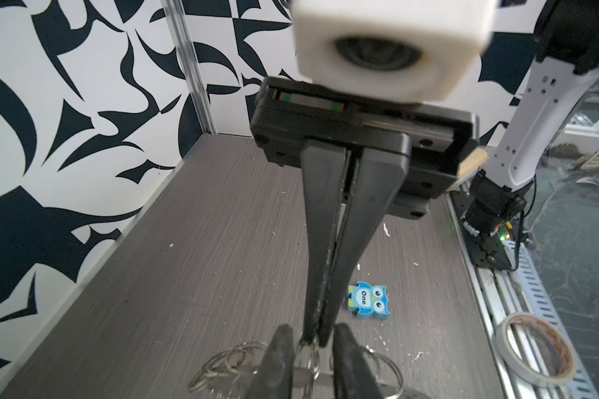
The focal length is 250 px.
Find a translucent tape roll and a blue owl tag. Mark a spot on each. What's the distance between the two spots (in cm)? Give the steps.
Translucent tape roll: at (523, 318), depth ≈ 41.0 cm
Blue owl tag: at (366, 298), depth ≈ 43.0 cm
Gap across the image ≈ 25.3 cm
Depth gap = 43.0 − 41.0 = 2.0 cm
Straight-line distance = √(gap across the image² + depth gap²) = √(25.3² + 2.0²) = 25.4 cm
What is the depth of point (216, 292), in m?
0.453
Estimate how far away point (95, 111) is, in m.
0.486
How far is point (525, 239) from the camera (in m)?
0.534
